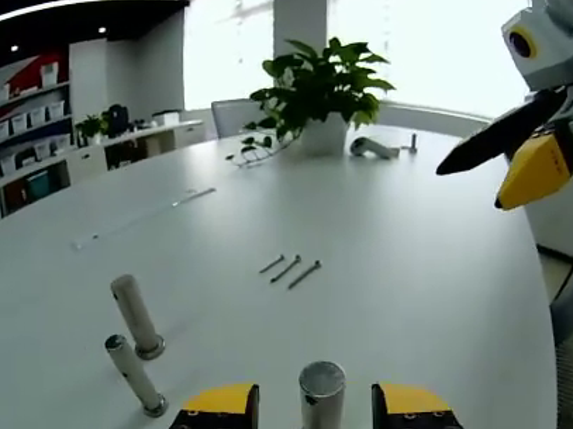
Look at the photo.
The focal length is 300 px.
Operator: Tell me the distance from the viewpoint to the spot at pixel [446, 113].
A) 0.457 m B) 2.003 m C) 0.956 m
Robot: B
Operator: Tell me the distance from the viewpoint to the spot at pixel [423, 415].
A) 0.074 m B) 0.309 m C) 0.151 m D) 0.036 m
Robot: A
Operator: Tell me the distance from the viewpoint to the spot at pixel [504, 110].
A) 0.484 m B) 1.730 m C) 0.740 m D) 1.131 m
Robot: B
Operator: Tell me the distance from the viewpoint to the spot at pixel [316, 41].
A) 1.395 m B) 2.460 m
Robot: B
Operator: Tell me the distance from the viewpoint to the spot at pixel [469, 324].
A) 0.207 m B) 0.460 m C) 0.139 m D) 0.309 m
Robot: A
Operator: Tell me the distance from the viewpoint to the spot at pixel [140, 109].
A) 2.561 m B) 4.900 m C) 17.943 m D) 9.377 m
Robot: B
